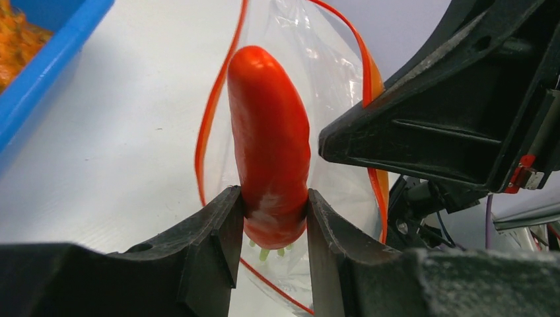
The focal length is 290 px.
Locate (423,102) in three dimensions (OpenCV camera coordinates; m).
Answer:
(0.064, -0.027, 0.130)

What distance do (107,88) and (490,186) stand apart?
0.402m

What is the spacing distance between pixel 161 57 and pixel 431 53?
0.395 m

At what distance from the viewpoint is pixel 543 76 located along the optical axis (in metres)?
0.117

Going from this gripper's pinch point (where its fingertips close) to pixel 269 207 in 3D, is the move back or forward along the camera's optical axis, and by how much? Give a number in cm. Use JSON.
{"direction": "back", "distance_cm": 2.4}

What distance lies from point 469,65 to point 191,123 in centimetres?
34.6

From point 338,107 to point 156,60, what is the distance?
14.30 inches

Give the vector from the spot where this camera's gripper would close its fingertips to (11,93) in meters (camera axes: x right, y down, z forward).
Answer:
(-0.172, -0.061, 0.034)

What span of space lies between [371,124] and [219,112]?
336mm

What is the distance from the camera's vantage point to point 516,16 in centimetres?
11.2

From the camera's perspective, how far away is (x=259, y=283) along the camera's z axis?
13.59 inches

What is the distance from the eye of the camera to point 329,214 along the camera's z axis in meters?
0.104

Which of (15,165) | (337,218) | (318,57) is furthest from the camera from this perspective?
(318,57)

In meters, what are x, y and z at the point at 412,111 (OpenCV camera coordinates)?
(0.059, -0.023, 0.132)

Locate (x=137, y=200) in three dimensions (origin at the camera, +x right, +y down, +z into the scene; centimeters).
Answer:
(-16.2, 4.3, 31.6)

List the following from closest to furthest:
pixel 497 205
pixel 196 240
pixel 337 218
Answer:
pixel 196 240 < pixel 337 218 < pixel 497 205

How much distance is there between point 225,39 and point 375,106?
455 mm

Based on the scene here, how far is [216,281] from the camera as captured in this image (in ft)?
0.296

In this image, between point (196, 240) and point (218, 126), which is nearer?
point (196, 240)

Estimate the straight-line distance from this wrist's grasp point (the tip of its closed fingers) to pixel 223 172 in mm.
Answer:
251

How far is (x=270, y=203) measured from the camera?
0.123 metres

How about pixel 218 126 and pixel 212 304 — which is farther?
pixel 218 126

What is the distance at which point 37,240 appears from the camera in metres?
0.255

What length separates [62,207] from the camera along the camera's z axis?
27.6cm

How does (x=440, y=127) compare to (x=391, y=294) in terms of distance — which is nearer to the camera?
(x=391, y=294)

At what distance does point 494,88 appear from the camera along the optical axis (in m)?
0.129

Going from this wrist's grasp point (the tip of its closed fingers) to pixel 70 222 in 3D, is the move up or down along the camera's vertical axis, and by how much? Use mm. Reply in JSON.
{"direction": "down", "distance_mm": 42}
